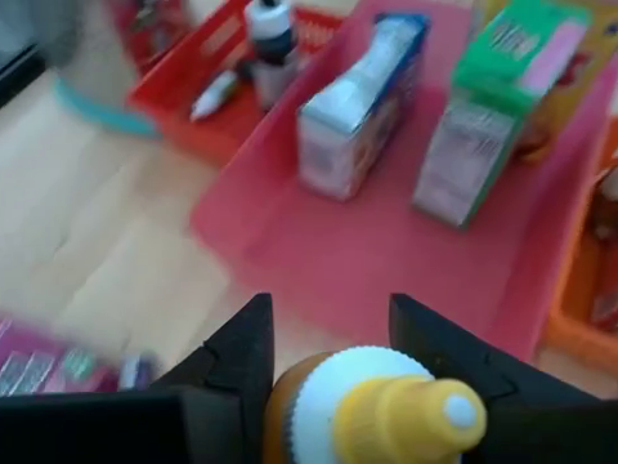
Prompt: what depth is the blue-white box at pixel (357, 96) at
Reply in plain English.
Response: The depth is 25.9 centimetres.

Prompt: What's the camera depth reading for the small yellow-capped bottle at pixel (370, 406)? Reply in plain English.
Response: Looks like 5.9 centimetres.

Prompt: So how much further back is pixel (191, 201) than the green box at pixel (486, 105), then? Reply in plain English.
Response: About 12.1 centimetres.

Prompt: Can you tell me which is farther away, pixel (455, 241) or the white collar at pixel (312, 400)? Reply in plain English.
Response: The farther one is pixel (455, 241).

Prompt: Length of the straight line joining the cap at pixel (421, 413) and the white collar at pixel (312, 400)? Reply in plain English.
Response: That's roughly 2.0 centimetres.

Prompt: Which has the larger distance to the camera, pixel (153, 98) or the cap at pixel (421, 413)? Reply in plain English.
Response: Pixel (153, 98) is further away.

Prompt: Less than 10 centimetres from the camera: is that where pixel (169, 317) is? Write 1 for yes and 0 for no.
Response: 0

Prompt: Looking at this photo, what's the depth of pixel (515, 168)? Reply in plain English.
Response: About 32.0 centimetres from the camera.

